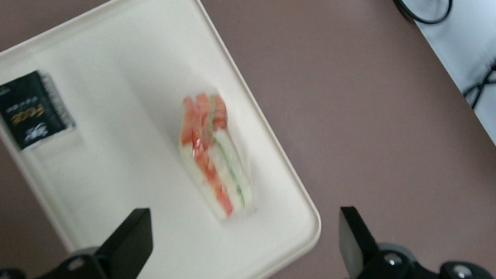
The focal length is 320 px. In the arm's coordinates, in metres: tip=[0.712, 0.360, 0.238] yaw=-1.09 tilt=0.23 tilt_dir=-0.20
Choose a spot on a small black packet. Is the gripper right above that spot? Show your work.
Small black packet: at (33, 110)
Going straight down, the gripper lands at: (234, 155)
Gap right in the picture ≈ -0.218 m
Gap up in the picture ≈ 0.056 m
Picture right, in the arm's axes = (cos(yaw), sin(yaw)) = (cos(-1.09), sin(-1.09)) = (0.462, -0.887)
Picture up, in the arm's axes = (-sin(yaw), cos(yaw)) = (0.887, 0.462)
Move = gap right · picture right + gap up · picture up = -0.218 · (0.462, -0.887) + 0.056 · (0.887, 0.462) = (-0.051, 0.219) m
Goal = tip + move = (0.712, 0.360) + (-0.051, 0.219) = (0.661, 0.579) m
Length of the move = √((-0.051)² + 0.219²) = 0.225 m
Lined up (within 0.02 m)? 0.225 ≥ 0.02, so no
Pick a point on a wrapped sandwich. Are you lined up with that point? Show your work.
Wrapped sandwich: at (214, 153)
Going straight down, the gripper lands at: (234, 155)
Gap right in the picture ≈ -0.023 m
Gap up in the picture ≈ 0.004 m
Picture right, in the arm's axes = (cos(yaw), sin(yaw)) = (cos(-1.09), sin(-1.09)) = (0.462, -0.887)
Picture up, in the arm's axes = (-sin(yaw), cos(yaw)) = (0.887, 0.462)
Move = gap right · picture right + gap up · picture up = -0.023 · (0.462, -0.887) + 0.004 · (0.887, 0.462) = (-0.007, 0.022) m
Goal = tip + move = (0.712, 0.360) + (-0.007, 0.022) = (0.705, 0.382) m
Length of the move = √((-0.007)² + 0.022²) = 0.023 m
Lined up (within 0.02 m)? 0.023 ≥ 0.02, so no
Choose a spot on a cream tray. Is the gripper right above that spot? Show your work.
Cream tray: at (124, 91)
Going straight down, the gripper lands at: (234, 155)
Gap right in the picture ≈ -0.130 m
Gap up in the picture ≈ 0.078 m
Picture right, in the arm's axes = (cos(yaw), sin(yaw)) = (cos(-1.09), sin(-1.09)) = (0.462, -0.887)
Picture up, in the arm's axes = (-sin(yaw), cos(yaw)) = (0.887, 0.462)
Move = gap right · picture right + gap up · picture up = -0.130 · (0.462, -0.887) + 0.078 · (0.887, 0.462) = (0.009, 0.151) m
Goal = tip + move = (0.712, 0.360) + (0.009, 0.151) = (0.721, 0.511) m
Length of the move = √(0.009² + 0.151²) = 0.151 m
Lined up (within 0.02 m)? 0.151 ≥ 0.02, so no
